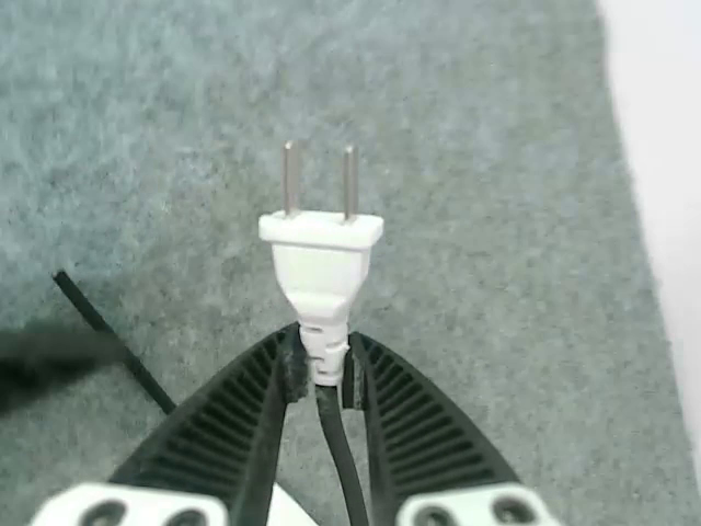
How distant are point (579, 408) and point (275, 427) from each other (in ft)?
0.930

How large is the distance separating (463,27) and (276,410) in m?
0.278

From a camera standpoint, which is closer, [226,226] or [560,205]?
[226,226]

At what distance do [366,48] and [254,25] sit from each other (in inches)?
2.46

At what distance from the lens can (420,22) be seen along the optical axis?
0.293 m

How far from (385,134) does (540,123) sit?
11.4cm

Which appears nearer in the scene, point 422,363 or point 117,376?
point 117,376

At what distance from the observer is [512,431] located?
306mm

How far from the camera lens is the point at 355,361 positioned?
0.117 meters

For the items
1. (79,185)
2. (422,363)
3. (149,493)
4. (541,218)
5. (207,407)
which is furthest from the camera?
(541,218)

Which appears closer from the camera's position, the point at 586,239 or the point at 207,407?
the point at 207,407

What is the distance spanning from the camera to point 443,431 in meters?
0.092

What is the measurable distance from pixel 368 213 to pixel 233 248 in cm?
7.7

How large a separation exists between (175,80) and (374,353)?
0.614ft

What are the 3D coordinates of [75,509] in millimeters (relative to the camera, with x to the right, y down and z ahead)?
(-40, 34, 69)

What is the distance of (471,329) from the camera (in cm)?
29.9

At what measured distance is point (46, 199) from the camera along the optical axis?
8.58 inches

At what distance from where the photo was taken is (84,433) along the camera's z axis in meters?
0.220

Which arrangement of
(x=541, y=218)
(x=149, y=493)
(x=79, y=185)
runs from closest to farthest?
(x=149, y=493)
(x=79, y=185)
(x=541, y=218)

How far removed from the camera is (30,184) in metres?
0.216

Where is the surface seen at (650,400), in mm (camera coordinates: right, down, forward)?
(205, 97, 352)

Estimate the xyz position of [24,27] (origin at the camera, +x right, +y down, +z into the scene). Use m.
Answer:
(-0.149, -0.104, 0.216)

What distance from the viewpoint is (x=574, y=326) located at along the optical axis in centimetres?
32.9
